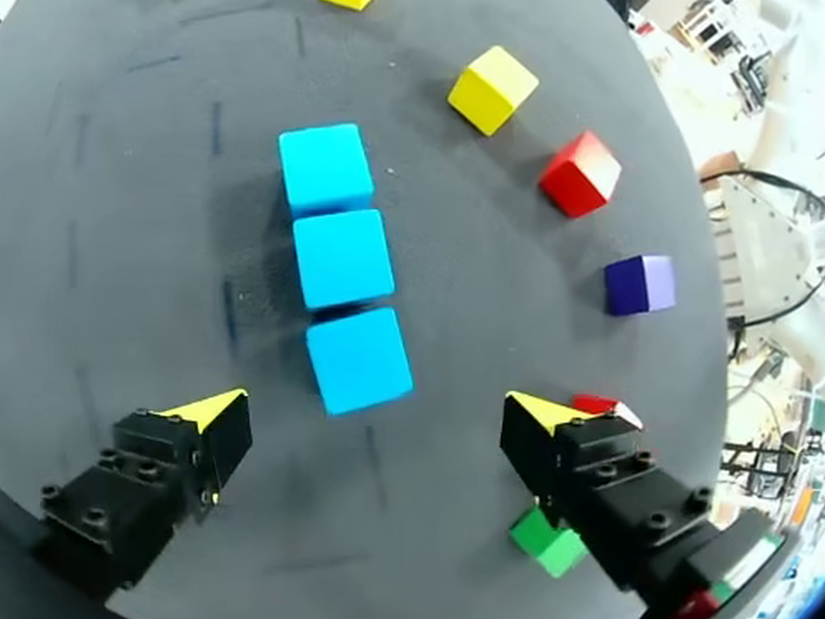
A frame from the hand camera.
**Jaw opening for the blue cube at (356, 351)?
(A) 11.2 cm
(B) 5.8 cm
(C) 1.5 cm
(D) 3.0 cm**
D

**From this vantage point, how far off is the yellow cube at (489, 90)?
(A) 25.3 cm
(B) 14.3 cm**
B

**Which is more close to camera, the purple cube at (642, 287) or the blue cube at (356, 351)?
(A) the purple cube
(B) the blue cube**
B

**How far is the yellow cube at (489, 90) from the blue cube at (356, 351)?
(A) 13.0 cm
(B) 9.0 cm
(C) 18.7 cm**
A

